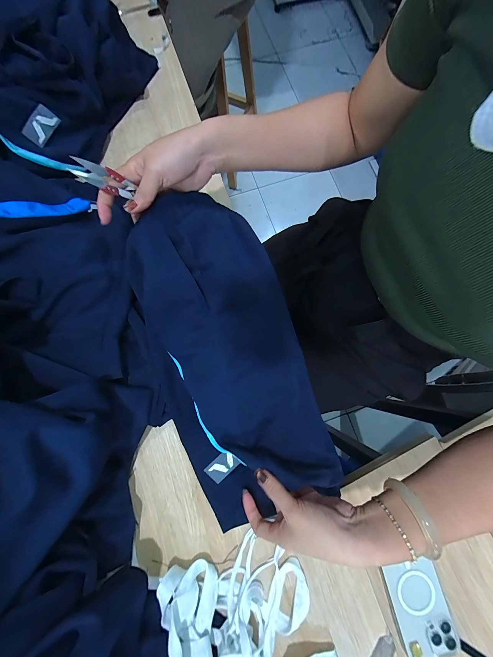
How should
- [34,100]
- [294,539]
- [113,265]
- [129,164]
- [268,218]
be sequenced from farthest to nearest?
[268,218], [34,100], [113,265], [129,164], [294,539]

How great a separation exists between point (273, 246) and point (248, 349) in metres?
0.244

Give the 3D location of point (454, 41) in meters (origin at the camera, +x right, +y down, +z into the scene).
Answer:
(0.151, -0.209, 0.183)

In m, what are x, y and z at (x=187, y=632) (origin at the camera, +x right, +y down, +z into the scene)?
(-0.071, 0.365, 0.302)

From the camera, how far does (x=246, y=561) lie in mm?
343

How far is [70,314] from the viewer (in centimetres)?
28.4

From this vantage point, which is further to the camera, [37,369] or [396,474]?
[396,474]

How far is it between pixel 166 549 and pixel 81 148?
2.065 feet

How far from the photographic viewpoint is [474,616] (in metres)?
0.365

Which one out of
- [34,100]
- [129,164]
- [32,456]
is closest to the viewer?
[32,456]

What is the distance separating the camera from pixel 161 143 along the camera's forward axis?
10.89 inches

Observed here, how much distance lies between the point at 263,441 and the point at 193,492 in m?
0.125

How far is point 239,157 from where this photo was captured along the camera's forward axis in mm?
313

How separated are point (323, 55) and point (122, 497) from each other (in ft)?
7.089

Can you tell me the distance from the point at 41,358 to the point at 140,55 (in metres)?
0.550

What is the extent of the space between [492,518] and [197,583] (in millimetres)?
343

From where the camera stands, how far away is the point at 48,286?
11.02 inches

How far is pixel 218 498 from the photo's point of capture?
35.2 centimetres

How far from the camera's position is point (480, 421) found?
16.35 inches

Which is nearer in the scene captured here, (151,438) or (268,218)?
(151,438)

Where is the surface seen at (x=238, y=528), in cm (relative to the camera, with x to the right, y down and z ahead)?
(-1.1, 27.9, 35.1)

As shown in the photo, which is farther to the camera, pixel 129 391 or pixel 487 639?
pixel 487 639

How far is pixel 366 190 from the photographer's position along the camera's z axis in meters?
1.083
